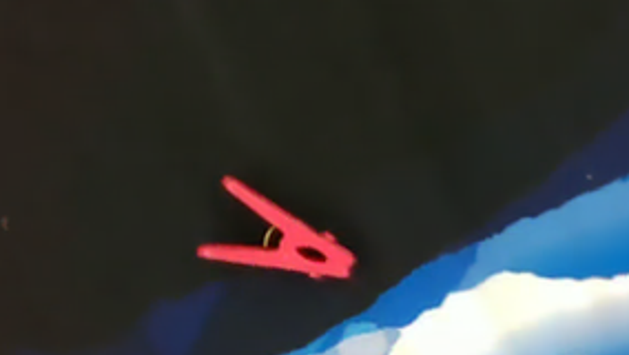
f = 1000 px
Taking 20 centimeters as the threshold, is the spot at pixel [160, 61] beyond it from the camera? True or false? true
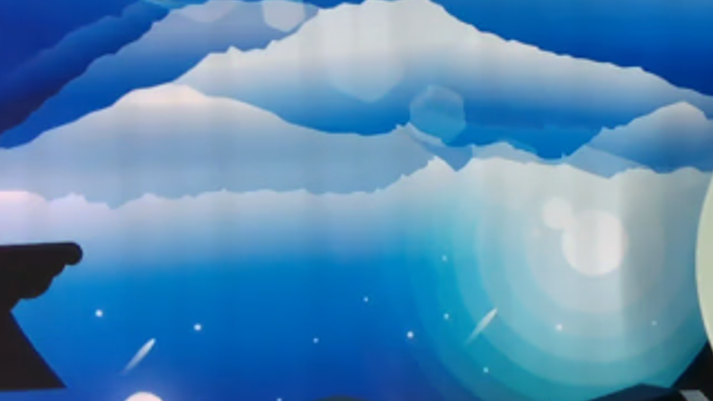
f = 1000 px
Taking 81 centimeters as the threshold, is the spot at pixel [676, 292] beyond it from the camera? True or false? false
